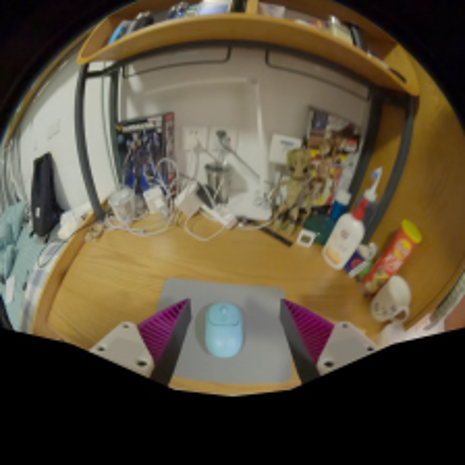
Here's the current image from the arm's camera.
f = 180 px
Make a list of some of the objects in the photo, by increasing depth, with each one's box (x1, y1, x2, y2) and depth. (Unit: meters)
1. gray mouse pad: [156, 278, 291, 384]; 0.264 m
2. light blue computer mouse: [206, 303, 243, 357]; 0.279 m
3. wooden mannequin figure: [272, 149, 311, 235]; 0.437 m
4. white power adapter: [174, 183, 201, 218]; 0.505 m
5. metal mesh pen holder: [206, 164, 232, 203]; 0.514 m
6. white power strip: [201, 203, 237, 228]; 0.516 m
7. white power adapter: [143, 187, 168, 218]; 0.525 m

